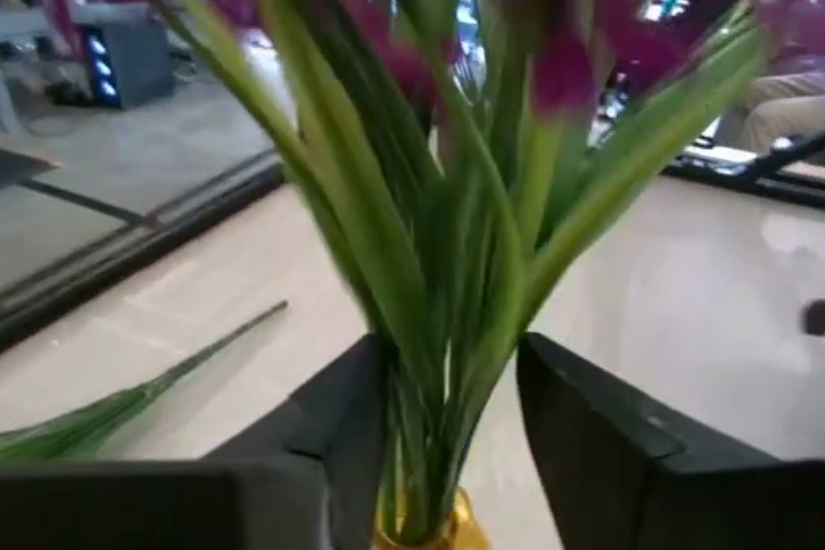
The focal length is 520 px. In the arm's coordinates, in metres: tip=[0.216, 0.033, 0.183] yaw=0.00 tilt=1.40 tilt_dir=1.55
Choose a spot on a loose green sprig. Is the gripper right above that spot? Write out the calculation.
Loose green sprig: pixel (100, 415)
Spot straight below the gripper: (453, 358)
Error right in the image: about -0.173 m
Error up in the image: about 0.128 m (measured parallel to the ground, though from here the point appears below the landing spot)
Image right, in the arm's axes = (cos(yaw), sin(yaw)) = (cos(0.00), sin(0.00)) = (1.000, 0.000)
Image up, in the arm's axes = (-sin(yaw), cos(yaw)) = (0.000, 1.000)
Move = error right * image right + error up * image up = -0.173 * (1.000, 0.000) + 0.128 * (0.000, 1.000) = (-0.173, 0.128) m
New position = tip + move = (0.216, 0.033) + (-0.173, 0.128) = (0.043, 0.161) m
Distance to move = sqrt((-0.173)^2 + 0.128^2) = 0.215 m
Lined up (within 0.02 m)? 0.215 >= 0.02, so no
